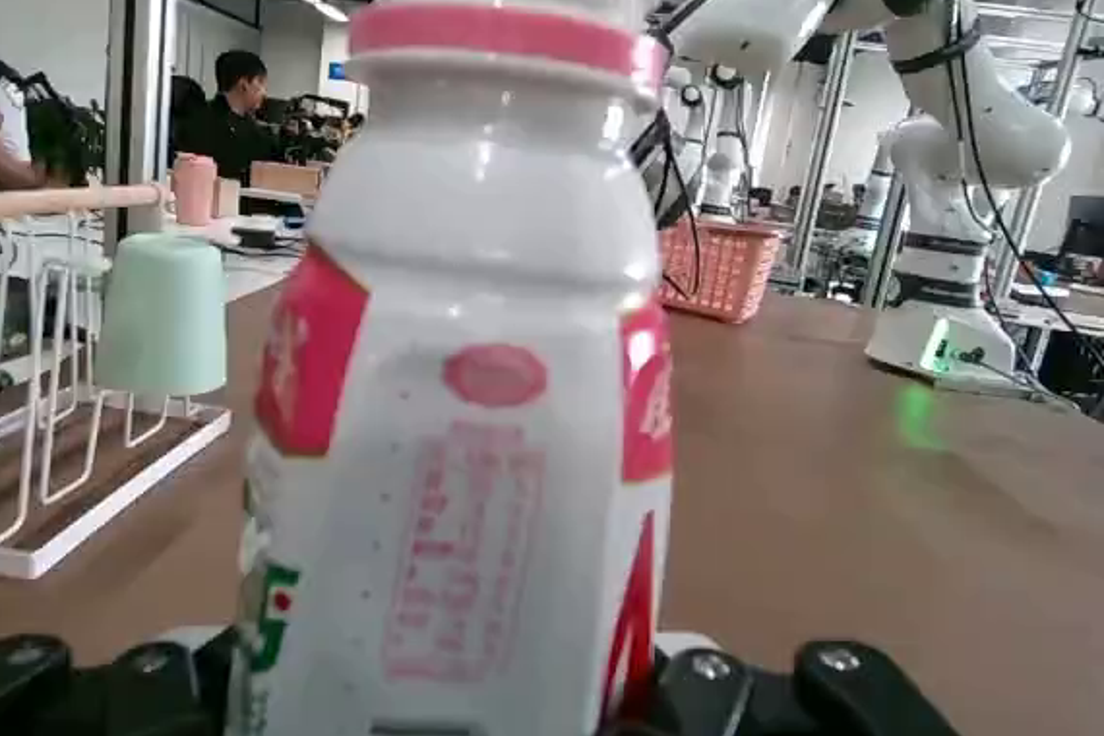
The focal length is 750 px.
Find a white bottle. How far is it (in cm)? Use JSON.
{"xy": [460, 460], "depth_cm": 8.3}
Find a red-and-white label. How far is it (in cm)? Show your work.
Location: (322, 303)
Edges: (283, 451), (332, 260)
Size in pixels = sqrt((332 - 283)^2 + (451 - 260)^2) = 197 px
Actual size ≈ 2.3 cm
Distance from the camera = focal length * actual size / size in pixels = 750 * 2.3 / 197 = 8.8 cm
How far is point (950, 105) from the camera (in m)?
0.984
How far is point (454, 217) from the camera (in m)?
0.084
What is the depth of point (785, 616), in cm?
43.6
